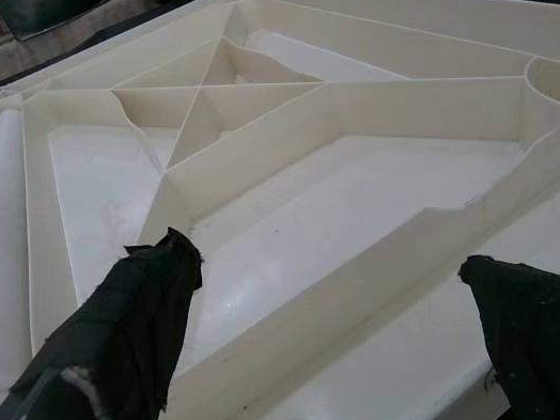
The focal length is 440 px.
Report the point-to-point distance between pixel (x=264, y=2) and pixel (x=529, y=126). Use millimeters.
314 mm.
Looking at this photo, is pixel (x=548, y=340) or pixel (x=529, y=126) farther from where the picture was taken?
Pixel (x=529, y=126).
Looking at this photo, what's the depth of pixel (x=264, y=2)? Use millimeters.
421 mm.
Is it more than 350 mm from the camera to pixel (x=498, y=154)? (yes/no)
No.
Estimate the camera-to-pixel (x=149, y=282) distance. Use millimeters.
77 mm.
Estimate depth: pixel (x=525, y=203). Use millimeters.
158 mm.
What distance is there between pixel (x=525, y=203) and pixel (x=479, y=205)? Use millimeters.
24 mm.
